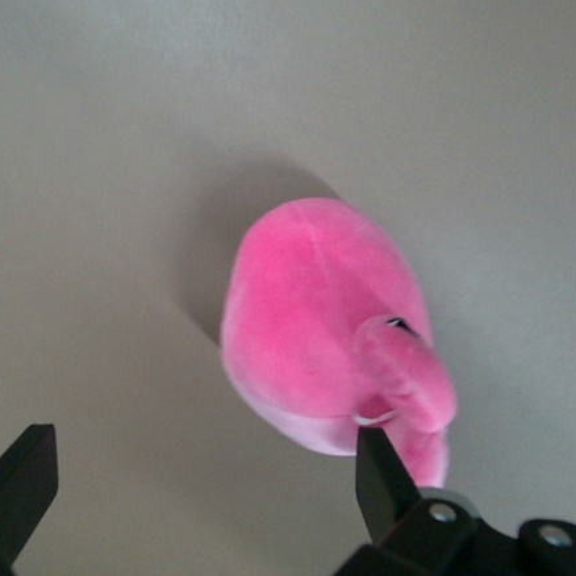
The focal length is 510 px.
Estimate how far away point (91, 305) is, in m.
0.430
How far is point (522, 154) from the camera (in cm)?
37.7
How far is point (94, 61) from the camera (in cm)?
37.7
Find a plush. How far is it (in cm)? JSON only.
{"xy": [328, 342], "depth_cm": 28.1}
